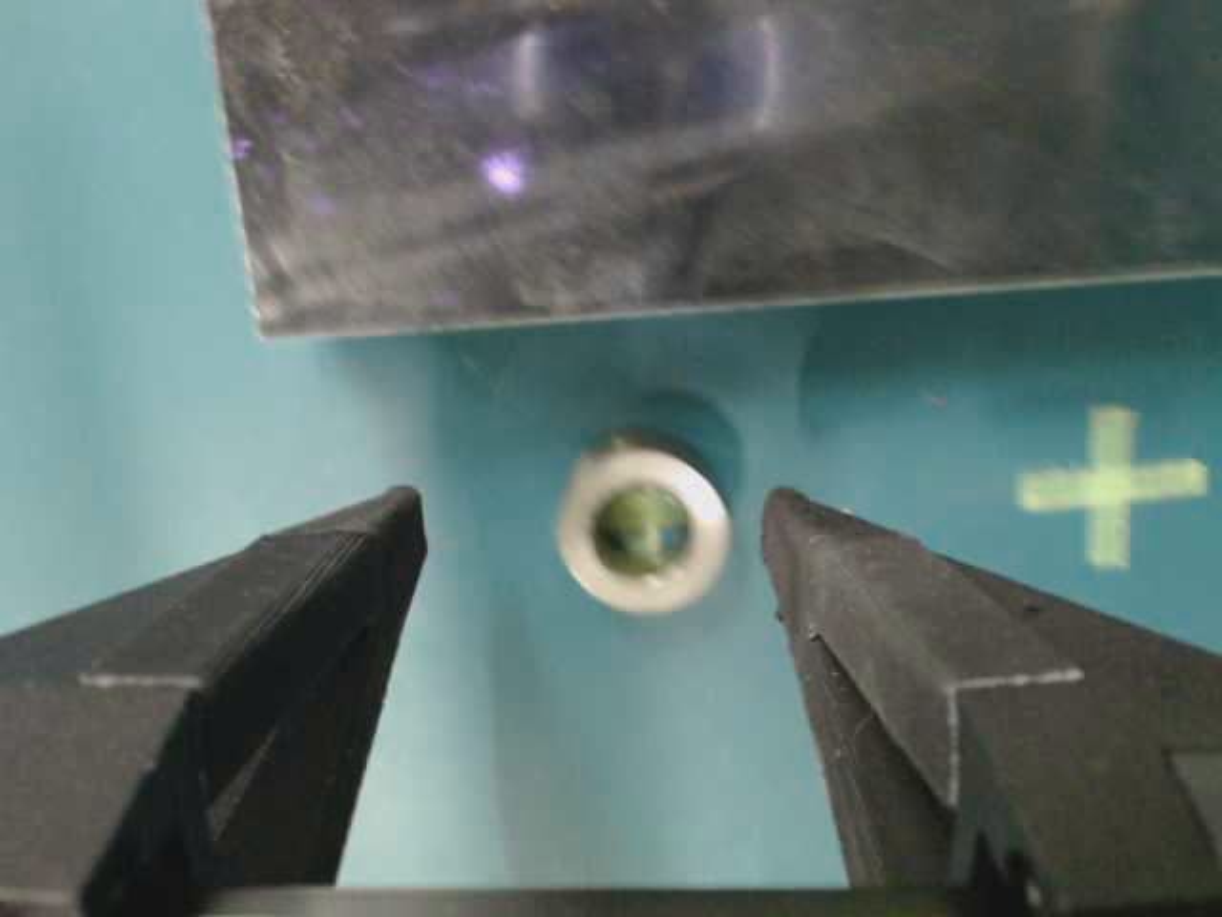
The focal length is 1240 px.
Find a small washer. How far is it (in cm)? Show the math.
Position in the image: (642, 528)
Edges: (566, 497), (725, 561)
Apparent size = √((725 − 566)² + (561 − 497)²) = 171 px
Physical size ≈ 2.6 cm
Distance from the camera = focal length × physical size / apparent size = 1240 × 2.6 / 171 = 18.9 cm
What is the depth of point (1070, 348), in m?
0.181
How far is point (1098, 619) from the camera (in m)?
0.103
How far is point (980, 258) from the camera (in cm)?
15.3
